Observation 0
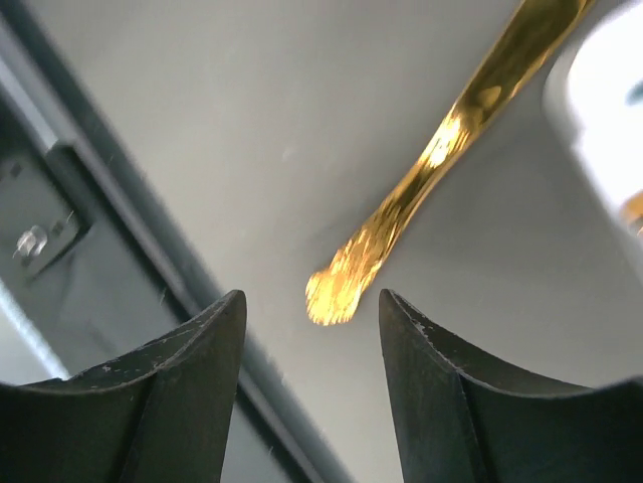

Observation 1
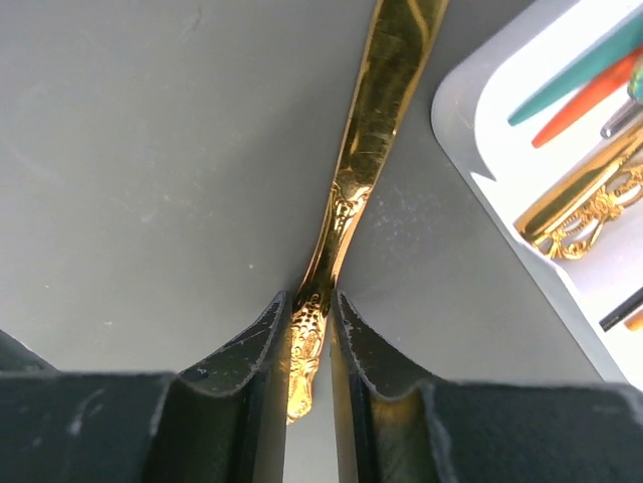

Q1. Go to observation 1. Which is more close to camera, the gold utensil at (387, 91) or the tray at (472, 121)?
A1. It's the tray.

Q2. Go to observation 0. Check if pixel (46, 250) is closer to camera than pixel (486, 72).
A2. No.

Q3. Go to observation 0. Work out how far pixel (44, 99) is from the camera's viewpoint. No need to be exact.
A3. Its depth is about 0.22 m.

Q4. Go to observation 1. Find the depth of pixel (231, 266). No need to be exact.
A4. I'd say 0.15 m.

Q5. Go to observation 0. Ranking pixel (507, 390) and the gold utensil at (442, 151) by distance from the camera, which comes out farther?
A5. Looks like the gold utensil at (442, 151).

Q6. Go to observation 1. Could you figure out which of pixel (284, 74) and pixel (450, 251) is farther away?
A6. Pixel (450, 251) is farther.

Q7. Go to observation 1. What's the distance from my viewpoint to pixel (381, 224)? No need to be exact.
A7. About 0.14 m from the camera.

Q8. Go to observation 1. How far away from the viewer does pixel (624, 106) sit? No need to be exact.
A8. I'd say 0.12 m.

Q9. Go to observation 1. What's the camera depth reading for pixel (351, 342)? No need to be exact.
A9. 0.09 m, roughly.

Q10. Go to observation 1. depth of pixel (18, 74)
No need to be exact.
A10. It's 0.12 m away.

